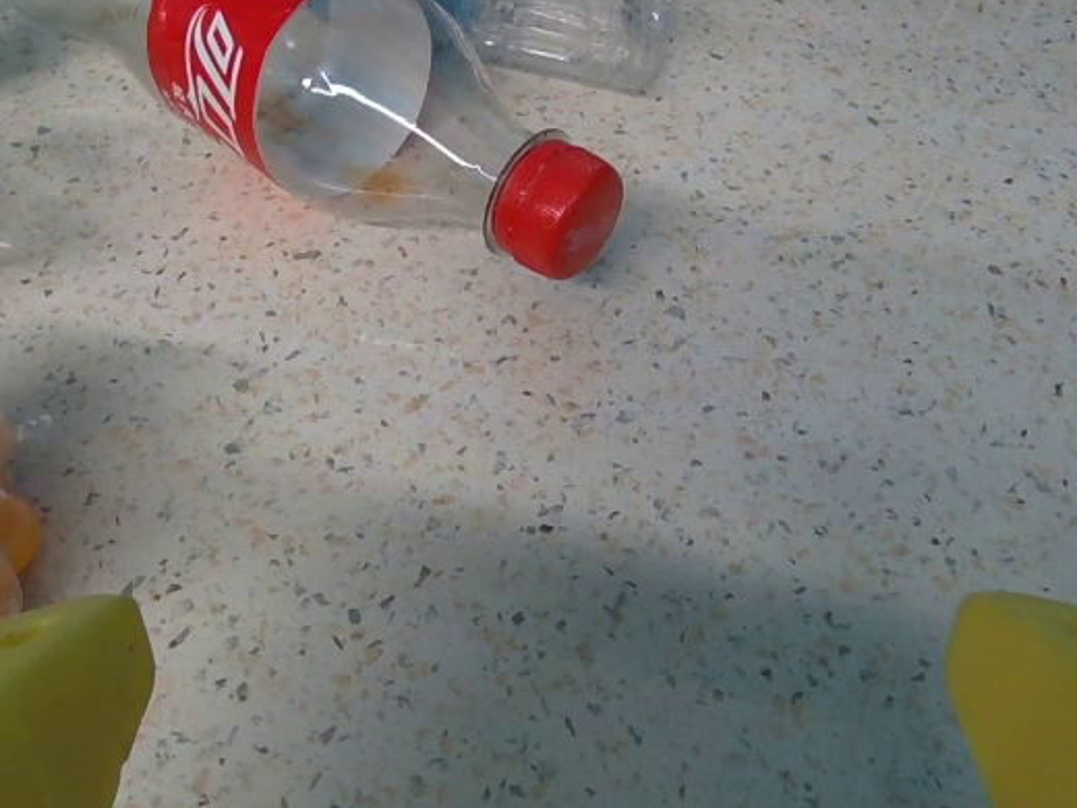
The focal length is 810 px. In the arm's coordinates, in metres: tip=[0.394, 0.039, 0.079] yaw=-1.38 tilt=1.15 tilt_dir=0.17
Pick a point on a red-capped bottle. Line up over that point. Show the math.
Red-capped bottle: pixel (311, 69)
Going straight down, the gripper lands at: (536, 767)
Offset right in the picture ≈ -0.052 m
Offset up in the picture ≈ 0.135 m
Picture right, in the arm's axes = (cos(yaw), sin(yaw)) = (cos(-1.38), sin(-1.38)) = (0.190, -0.982)
Picture up, in the arm's axes = (-sin(yaw), cos(yaw)) = (0.982, 0.190)
Move = offset right × picture right + offset up × picture up = -0.052 × (0.190, -0.982) + 0.135 × (0.982, 0.190) = (0.123, 0.077) m
Goal = tip + move = (0.394, 0.039) + (0.123, 0.077) = (0.517, 0.116) m
Distance to move = √(0.123² + 0.077²) = 0.145 m
Already lined up (within 0.02 m)? 0.145 ≥ 0.02, so no
